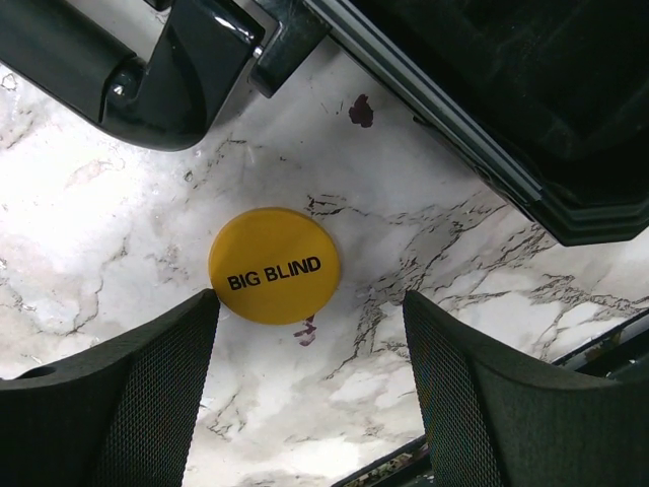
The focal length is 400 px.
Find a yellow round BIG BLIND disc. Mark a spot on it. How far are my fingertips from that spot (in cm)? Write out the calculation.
Where the fingertips would meet: pixel (309, 298), depth ~ 14.9 cm
Yellow round BIG BLIND disc: pixel (274, 259), depth ~ 14.2 cm
Ahead = object depth - fingertip depth = 14.2 - 14.9 = -0.7 cm
Right of the fingertips ~ -1.2 cm
Down from the fingertips ~ -1.5 cm
Total distance = sqrt(ahead**2 + right**2 + down**2) = sqrt((-0.7)**2 + (-1.2)**2 + (-1.5)**2) = 2.0 cm
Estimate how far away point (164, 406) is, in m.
0.101
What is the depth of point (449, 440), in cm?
9.6
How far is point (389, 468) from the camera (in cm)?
21.1
